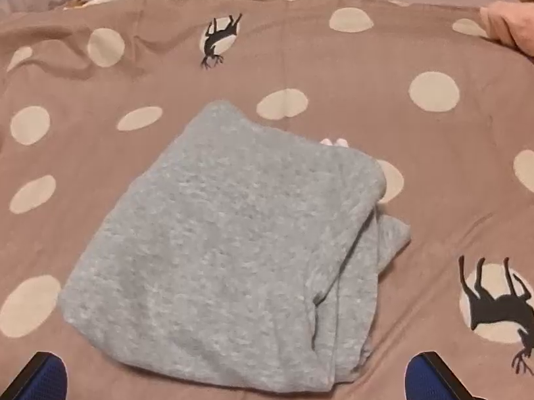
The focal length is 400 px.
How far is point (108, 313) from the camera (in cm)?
24.7
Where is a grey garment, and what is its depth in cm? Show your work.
Location: (235, 242)
Endpoints: (111, 209), (376, 307)
Size in the image = sqrt((376 - 111)^2 + (307 - 209)^2) = 283 px
Physical size ≈ 20.1 cm
Depth = focal length * physical size / size in the image = 400 * 20.1 / 283 = 28.4 cm
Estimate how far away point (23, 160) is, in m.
0.532
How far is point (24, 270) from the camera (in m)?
0.365
